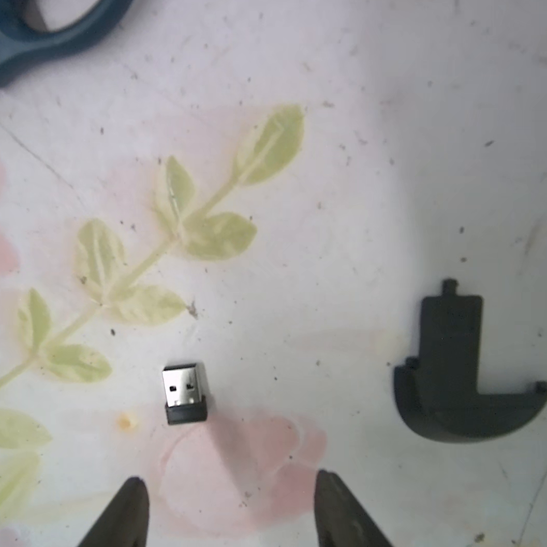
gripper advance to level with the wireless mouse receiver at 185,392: 0.03 m
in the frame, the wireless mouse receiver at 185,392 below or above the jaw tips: above
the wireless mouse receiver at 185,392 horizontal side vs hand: left
